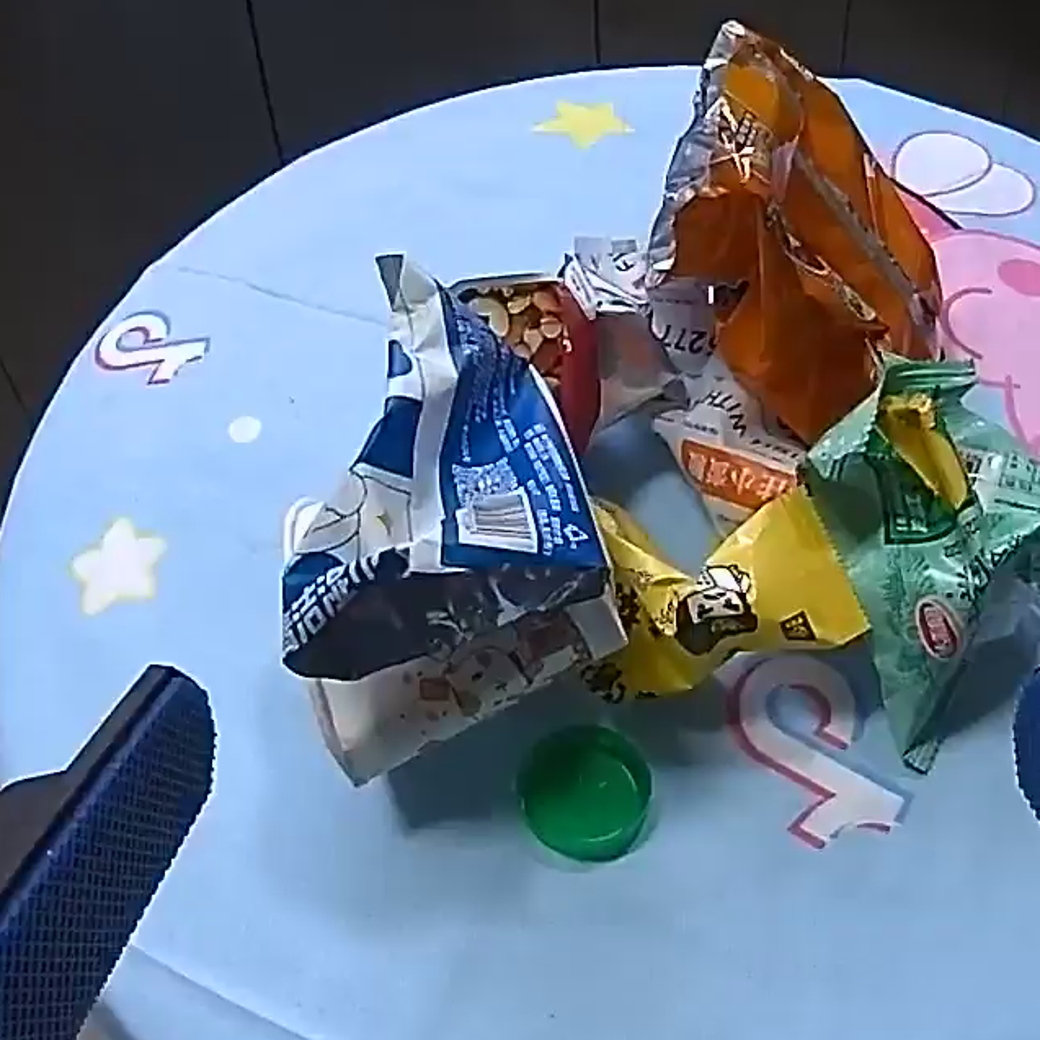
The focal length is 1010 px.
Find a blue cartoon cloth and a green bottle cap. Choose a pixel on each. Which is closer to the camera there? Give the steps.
Blue cartoon cloth: at (813, 1022), depth ~ 21.7 cm
Green bottle cap: at (588, 789), depth ~ 26.6 cm
Depths: 21.7 < 26.6
Closer: blue cartoon cloth
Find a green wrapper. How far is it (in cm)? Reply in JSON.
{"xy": [960, 549], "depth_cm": 25.9}
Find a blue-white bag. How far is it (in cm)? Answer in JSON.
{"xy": [454, 516], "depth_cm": 21.5}
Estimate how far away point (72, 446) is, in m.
0.355
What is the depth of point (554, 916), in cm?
24.0
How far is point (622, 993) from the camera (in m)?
0.224
